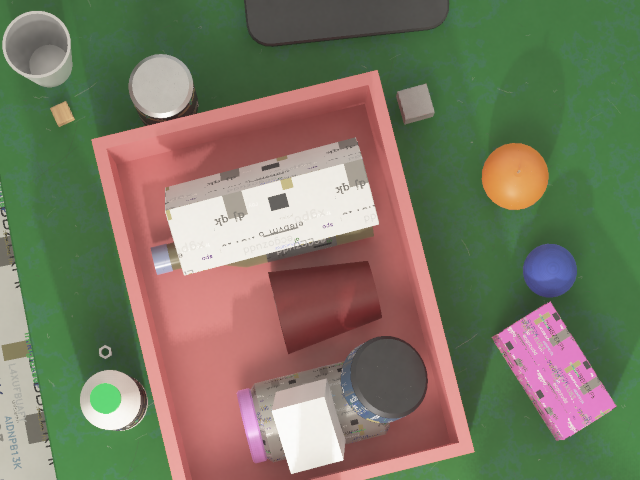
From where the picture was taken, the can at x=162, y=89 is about 2.13 m away.
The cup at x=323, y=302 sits 2.15 m from the camera.
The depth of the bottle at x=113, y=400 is 2.05 m.
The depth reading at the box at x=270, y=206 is 2.09 m.
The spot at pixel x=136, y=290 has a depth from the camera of 2.12 m.
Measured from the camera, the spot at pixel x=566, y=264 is 2.19 m away.
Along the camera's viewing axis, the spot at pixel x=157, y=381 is 2.11 m out.
